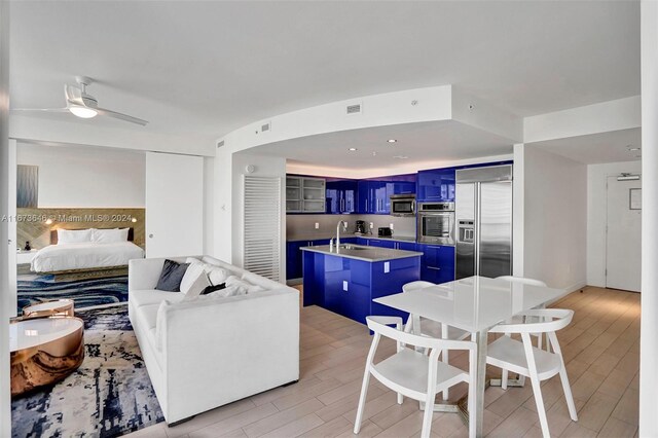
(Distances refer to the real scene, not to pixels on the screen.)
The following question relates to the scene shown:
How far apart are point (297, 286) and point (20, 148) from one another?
603 centimetres

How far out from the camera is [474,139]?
3992mm

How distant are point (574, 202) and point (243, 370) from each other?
19.8ft

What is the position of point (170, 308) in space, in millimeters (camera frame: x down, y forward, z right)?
(593, 2188, -1047)

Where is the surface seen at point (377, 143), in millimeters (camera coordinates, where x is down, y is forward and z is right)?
(-979, 4297, 632)

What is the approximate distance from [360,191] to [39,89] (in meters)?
5.78

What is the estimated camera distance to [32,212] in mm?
6832

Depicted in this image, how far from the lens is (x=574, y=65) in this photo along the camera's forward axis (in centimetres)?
269

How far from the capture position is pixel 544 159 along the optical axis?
15.6 ft

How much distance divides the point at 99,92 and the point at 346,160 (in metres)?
3.70

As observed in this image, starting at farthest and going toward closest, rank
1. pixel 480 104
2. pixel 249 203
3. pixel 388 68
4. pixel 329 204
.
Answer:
pixel 329 204
pixel 249 203
pixel 480 104
pixel 388 68

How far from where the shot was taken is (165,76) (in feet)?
9.71

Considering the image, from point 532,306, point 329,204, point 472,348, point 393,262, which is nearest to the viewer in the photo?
point 472,348

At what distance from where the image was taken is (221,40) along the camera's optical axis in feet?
7.63

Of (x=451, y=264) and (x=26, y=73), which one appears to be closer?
(x=26, y=73)

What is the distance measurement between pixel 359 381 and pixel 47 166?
7.93 m

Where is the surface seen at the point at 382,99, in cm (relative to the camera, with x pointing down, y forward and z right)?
(-119, 331, 54)

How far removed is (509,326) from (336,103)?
2647 millimetres

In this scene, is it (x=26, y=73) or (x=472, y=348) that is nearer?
(x=472, y=348)

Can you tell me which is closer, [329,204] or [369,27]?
[369,27]

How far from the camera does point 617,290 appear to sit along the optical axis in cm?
589

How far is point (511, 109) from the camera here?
3820mm

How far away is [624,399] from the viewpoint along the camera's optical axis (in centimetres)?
253
